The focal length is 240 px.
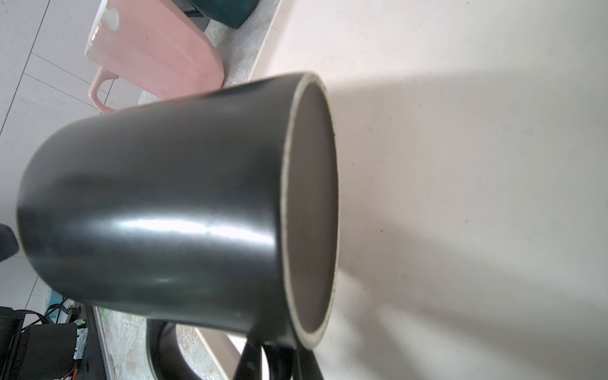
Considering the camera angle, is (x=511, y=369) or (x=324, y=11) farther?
(x=324, y=11)

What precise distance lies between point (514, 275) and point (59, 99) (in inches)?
27.00

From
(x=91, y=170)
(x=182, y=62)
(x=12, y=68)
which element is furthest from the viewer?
(x=12, y=68)

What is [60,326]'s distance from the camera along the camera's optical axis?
27.8cm

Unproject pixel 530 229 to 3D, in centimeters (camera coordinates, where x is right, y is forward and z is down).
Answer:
(7.9, 9.5, 1.4)

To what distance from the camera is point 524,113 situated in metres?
0.11

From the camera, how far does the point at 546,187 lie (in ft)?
0.32

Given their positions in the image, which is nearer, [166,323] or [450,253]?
[166,323]

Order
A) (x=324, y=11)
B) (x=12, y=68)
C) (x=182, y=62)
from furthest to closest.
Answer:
(x=12, y=68) > (x=182, y=62) > (x=324, y=11)

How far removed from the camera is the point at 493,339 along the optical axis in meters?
0.09

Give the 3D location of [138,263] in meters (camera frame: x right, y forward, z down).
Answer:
(-0.044, 0.058, 0.018)

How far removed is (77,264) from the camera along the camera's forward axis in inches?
2.56

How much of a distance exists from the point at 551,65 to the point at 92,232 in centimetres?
16.9

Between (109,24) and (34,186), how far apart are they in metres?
0.18

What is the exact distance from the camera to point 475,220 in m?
0.10

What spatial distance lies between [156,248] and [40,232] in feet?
0.16

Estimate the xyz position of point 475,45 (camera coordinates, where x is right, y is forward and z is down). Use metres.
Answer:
(0.078, 0.127, -0.062)

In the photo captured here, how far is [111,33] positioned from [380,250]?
24.8 centimetres

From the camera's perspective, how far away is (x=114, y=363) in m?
0.25

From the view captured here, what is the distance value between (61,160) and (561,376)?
0.17 meters

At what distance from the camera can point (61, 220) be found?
0.211 feet

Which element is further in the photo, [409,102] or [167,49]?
[167,49]

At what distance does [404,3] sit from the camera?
0.16 metres
